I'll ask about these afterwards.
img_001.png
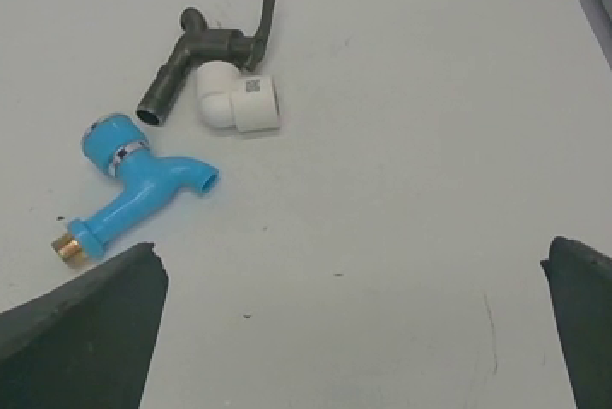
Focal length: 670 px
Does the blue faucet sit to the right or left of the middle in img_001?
left
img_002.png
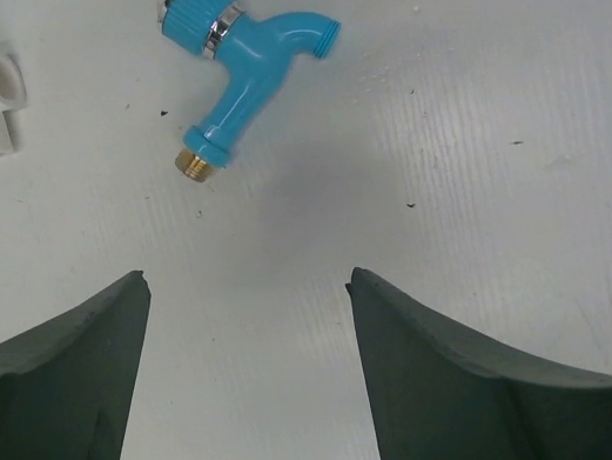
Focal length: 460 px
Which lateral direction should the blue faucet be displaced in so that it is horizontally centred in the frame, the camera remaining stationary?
right
